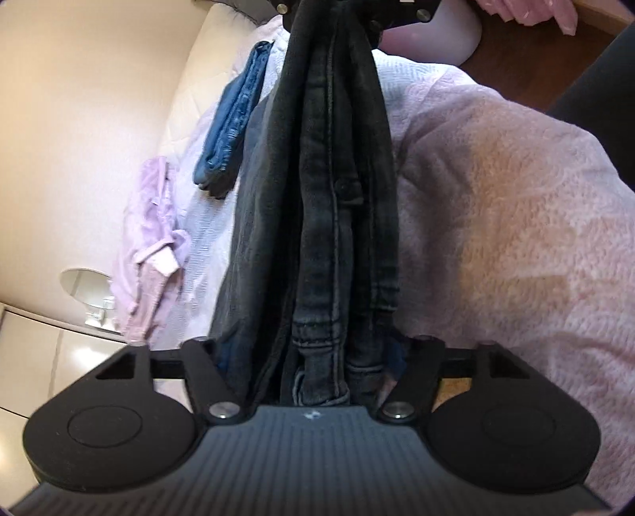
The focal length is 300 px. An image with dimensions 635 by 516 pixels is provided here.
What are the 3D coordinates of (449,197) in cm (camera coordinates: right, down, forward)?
(7.0, -3.2, 14.3)

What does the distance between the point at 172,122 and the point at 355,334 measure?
1.117 m

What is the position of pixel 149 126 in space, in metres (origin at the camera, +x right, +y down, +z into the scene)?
(-0.730, -0.581, 1.058)

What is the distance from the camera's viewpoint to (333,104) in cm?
10.3

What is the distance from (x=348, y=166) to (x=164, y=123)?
1.136 meters

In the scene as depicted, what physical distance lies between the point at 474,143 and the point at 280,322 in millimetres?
133

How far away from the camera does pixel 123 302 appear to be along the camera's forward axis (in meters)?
0.930

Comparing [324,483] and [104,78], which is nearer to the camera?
[324,483]

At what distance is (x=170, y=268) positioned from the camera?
743 millimetres

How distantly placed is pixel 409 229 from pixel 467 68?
38.64 inches

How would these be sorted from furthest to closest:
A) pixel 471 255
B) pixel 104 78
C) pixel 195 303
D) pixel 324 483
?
pixel 104 78, pixel 195 303, pixel 471 255, pixel 324 483

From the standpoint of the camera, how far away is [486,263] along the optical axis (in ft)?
0.385

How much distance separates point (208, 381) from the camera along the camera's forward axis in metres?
0.073

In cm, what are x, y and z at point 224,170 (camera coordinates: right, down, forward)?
(-17.5, -16.9, 53.3)

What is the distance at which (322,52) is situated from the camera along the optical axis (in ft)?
0.331

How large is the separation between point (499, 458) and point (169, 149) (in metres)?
1.165

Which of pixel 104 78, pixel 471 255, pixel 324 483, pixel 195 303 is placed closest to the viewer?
pixel 324 483

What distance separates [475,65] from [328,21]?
0.992 m

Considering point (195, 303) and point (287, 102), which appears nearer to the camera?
point (287, 102)

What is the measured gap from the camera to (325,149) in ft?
0.356

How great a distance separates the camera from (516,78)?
61.5 cm

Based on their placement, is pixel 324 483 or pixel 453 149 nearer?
pixel 324 483

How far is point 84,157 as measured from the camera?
104.1 cm
